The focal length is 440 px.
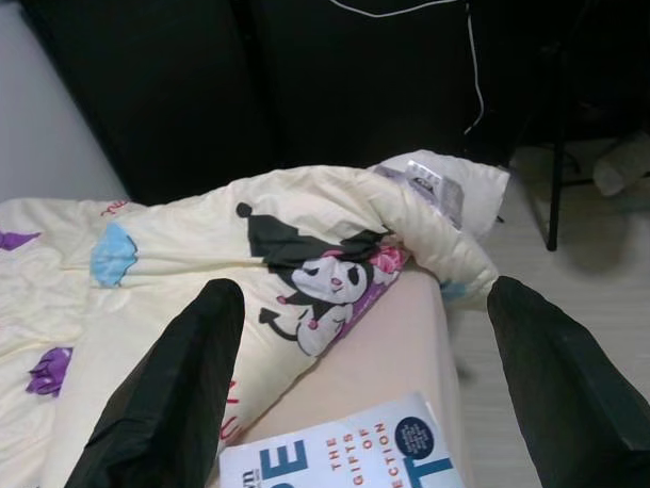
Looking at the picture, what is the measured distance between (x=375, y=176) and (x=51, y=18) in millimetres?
840

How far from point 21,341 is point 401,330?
1.395 ft

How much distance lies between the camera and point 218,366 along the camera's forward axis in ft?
0.274

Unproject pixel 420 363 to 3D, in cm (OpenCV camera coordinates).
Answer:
(9.9, 12.5, 45.3)

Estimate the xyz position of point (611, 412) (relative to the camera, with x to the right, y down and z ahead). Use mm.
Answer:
(41, 24, 63)

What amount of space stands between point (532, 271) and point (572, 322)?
1081 millimetres

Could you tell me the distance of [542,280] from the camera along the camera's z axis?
3.369ft

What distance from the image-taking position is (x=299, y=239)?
46.8 centimetres

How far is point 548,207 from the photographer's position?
4.004ft

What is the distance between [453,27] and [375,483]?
820 millimetres

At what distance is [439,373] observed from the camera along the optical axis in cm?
44.8

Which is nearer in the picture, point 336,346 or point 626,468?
point 626,468

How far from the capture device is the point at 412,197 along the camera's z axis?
515 mm

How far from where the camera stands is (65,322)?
1.665 feet

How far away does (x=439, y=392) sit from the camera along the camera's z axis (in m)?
0.429

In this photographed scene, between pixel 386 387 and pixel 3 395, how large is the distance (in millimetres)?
375

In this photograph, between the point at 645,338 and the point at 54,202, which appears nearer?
the point at 54,202

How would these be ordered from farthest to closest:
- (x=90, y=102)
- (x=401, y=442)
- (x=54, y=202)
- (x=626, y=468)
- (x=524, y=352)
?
1. (x=90, y=102)
2. (x=54, y=202)
3. (x=401, y=442)
4. (x=524, y=352)
5. (x=626, y=468)

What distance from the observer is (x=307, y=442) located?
0.371 metres

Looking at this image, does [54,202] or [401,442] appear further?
[54,202]

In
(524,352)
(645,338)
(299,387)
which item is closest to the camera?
(524,352)

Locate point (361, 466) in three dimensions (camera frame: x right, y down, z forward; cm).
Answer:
(3.0, 18.1, 35.5)

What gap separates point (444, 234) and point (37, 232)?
58.5cm
